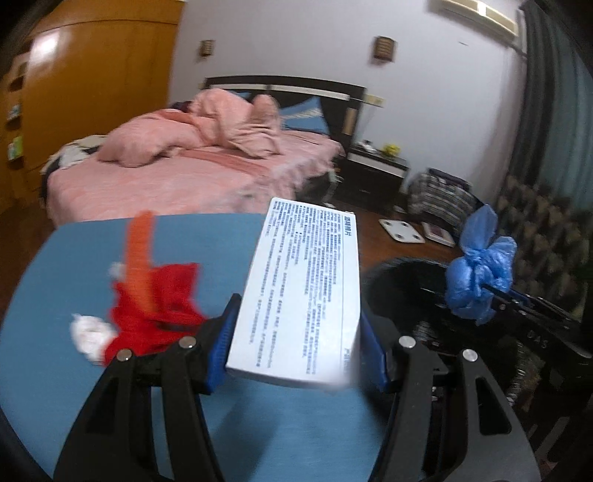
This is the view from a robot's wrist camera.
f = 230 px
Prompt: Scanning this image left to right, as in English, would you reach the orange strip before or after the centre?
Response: Before.

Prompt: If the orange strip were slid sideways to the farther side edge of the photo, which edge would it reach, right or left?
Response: Right.

